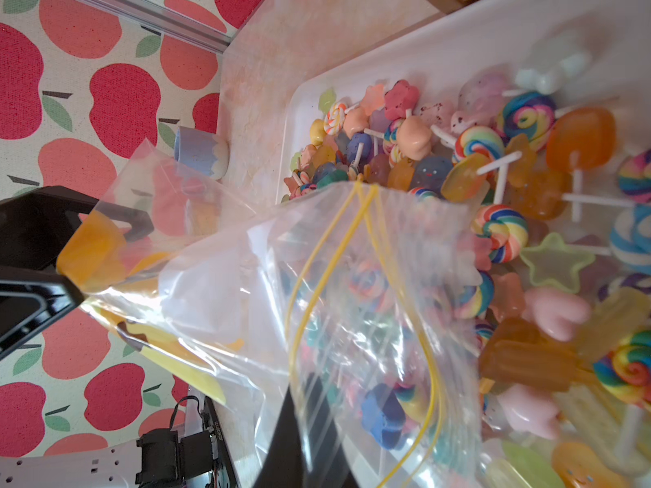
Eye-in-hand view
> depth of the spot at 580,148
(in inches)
5 in.
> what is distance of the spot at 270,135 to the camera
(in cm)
38 cm.
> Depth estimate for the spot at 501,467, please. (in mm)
142 mm.
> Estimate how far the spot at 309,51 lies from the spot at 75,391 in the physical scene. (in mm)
882 mm.
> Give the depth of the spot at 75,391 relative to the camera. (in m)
0.64 m.
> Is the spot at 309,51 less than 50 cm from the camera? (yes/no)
Yes.
